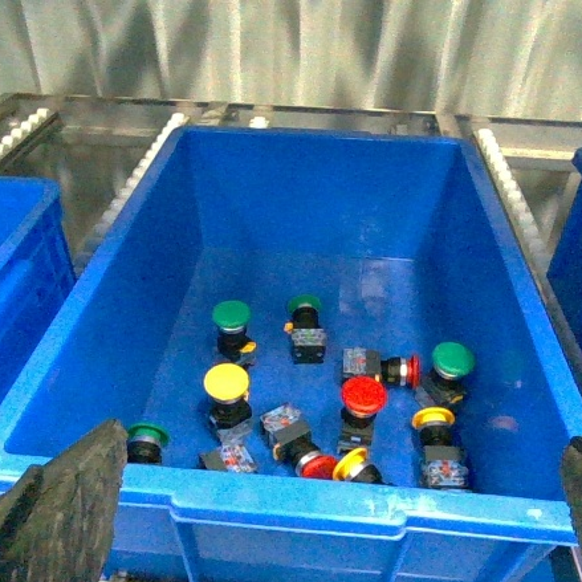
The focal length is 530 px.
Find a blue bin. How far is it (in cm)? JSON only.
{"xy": [385, 226], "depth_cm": 69.6}
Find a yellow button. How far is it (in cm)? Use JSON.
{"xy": [226, 381], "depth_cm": 46.8}
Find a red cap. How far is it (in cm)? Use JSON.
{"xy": [363, 394], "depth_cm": 46.3}
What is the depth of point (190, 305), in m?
0.646
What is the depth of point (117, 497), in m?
0.095
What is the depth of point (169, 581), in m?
0.389
